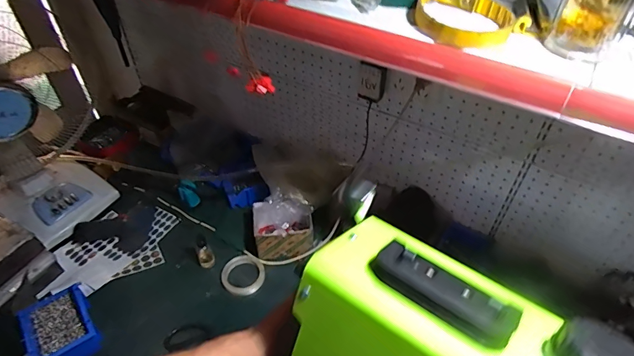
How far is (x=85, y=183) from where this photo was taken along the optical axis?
107.6cm

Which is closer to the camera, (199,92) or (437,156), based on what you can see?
(437,156)

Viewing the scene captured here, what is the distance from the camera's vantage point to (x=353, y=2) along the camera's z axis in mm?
547

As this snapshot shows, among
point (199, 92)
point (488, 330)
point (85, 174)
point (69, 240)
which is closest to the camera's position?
point (488, 330)

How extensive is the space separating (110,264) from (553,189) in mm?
987

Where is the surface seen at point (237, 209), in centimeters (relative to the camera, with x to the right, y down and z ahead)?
(-21.0, 8.4, 106.0)

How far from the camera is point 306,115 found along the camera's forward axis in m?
1.05

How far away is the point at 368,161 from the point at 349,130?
9.0 cm

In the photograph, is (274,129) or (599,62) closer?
(599,62)

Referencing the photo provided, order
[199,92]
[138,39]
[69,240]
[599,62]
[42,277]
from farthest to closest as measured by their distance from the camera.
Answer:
[199,92]
[138,39]
[69,240]
[42,277]
[599,62]

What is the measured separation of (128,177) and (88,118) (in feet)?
0.81

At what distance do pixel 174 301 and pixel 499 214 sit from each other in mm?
754

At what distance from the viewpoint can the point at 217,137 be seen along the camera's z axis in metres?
1.15

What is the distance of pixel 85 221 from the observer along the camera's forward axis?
3.324 feet

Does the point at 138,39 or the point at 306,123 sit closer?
the point at 306,123

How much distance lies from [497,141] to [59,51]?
0.90 meters

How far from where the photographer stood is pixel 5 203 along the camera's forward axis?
1027 mm

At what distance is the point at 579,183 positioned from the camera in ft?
2.52

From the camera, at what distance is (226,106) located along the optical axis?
1.30 m

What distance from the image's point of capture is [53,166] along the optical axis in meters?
1.05

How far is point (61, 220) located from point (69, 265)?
11.4 centimetres

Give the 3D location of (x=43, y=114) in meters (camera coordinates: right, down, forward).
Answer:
(-0.566, -0.132, 0.836)

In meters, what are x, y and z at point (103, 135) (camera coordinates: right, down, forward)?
(-0.648, -0.128, 1.223)
